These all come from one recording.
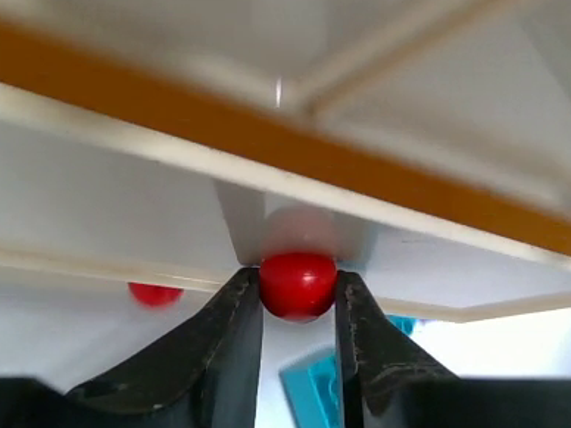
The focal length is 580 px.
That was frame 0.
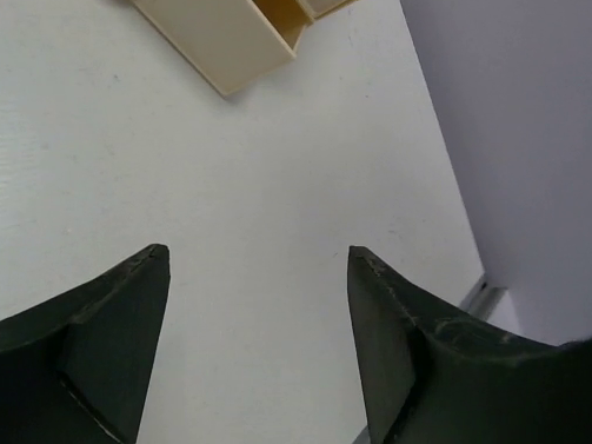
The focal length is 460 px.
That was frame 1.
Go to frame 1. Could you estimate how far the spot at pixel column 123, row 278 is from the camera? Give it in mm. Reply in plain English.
Approximately 110 mm.
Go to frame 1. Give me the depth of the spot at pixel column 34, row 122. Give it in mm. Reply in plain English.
Roughly 252 mm from the viewpoint.
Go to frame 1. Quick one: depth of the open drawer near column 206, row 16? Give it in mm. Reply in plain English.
About 307 mm from the camera.
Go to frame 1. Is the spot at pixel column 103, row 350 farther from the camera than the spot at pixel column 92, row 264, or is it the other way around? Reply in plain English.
Farther: the spot at pixel column 92, row 264
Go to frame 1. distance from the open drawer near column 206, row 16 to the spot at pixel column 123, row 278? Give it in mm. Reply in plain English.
Straight line: 251 mm.
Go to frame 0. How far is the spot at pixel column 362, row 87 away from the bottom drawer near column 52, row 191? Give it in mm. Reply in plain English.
53 mm or so.
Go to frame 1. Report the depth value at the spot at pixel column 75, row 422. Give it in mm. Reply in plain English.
Around 82 mm.
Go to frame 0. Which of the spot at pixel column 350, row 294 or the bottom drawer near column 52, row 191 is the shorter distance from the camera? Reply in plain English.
The bottom drawer near column 52, row 191 sits closer.
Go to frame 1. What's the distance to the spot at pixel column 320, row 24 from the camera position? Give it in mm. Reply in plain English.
It's 500 mm away.
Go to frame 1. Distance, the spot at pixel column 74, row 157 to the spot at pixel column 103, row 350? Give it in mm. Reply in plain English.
Straight line: 207 mm.
